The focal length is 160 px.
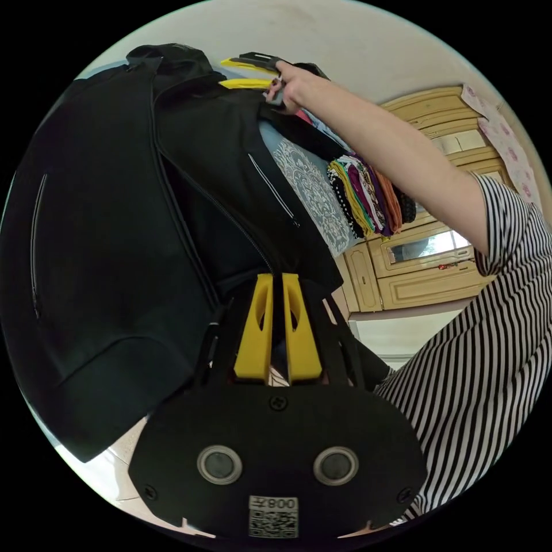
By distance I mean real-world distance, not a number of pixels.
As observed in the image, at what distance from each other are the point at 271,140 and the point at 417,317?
1484mm

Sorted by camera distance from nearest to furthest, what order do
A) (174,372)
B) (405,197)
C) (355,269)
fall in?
(174,372) → (405,197) → (355,269)

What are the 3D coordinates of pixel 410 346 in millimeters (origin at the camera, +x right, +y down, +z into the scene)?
(1219, 588, 1109)

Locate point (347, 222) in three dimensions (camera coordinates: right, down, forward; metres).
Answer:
(0.239, -0.209, 0.507)

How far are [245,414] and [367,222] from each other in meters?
0.592

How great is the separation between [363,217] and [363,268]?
0.884 meters

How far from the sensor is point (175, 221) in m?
0.131

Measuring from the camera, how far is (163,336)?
111 mm

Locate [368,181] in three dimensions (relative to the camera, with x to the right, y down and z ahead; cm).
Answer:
(31.1, -34.6, 44.2)

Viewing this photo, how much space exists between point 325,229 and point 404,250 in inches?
40.47

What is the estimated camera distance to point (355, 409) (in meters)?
0.043

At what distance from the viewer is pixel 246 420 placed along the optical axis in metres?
0.041

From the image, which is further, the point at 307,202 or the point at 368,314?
the point at 368,314

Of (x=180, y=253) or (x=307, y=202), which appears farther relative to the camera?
(x=307, y=202)

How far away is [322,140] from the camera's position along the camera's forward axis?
1.354 feet

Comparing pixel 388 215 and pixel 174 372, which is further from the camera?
pixel 388 215

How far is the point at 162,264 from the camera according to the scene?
0.120m

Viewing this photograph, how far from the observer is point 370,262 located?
3.891ft

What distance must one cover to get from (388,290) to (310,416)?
4.719 feet

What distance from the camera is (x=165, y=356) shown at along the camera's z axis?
0.353 feet

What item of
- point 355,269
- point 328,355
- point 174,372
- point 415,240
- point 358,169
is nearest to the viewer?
point 328,355

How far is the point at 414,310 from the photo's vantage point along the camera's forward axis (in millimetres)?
1045

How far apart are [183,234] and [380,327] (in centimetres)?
156.8
